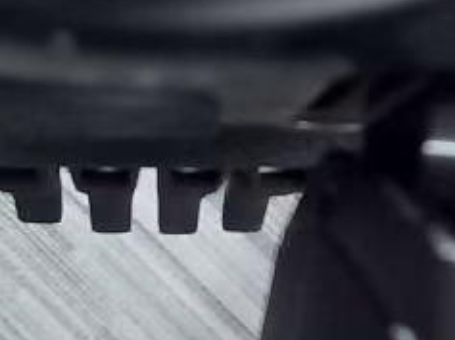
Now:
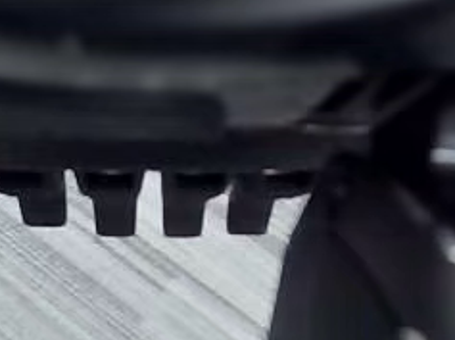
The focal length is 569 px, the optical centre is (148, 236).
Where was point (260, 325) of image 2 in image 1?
[188, 270]
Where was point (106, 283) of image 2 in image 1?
hidden
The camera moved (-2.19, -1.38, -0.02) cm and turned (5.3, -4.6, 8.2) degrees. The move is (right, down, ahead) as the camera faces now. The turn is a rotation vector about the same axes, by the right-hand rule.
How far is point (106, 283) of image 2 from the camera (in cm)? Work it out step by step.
Match in image 1: hidden, so can't triangulate
Depth ≈ 72.9 cm
